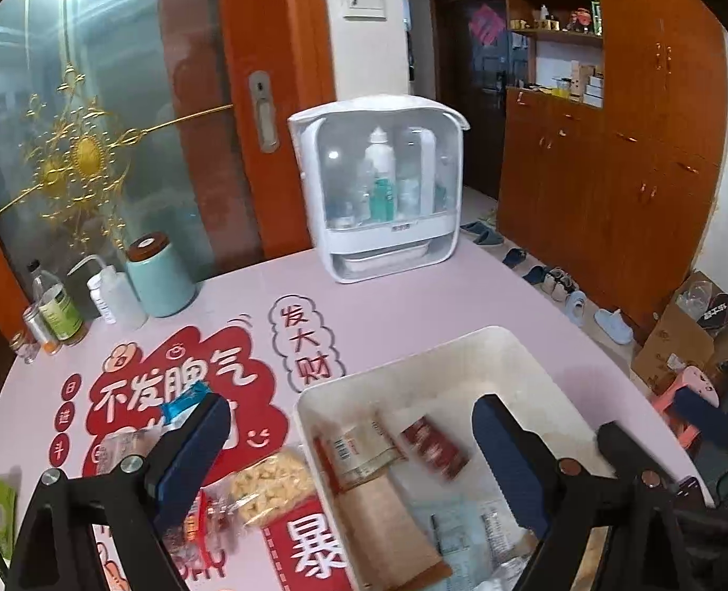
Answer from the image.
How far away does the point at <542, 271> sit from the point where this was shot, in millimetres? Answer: 1761 millimetres
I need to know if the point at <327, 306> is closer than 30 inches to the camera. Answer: yes
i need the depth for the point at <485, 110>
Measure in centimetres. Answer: 241.7 centimetres
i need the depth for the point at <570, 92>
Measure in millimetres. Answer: 1271 millimetres
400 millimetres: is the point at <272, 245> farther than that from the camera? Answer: yes
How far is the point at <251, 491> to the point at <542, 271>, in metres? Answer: 1.948 metres
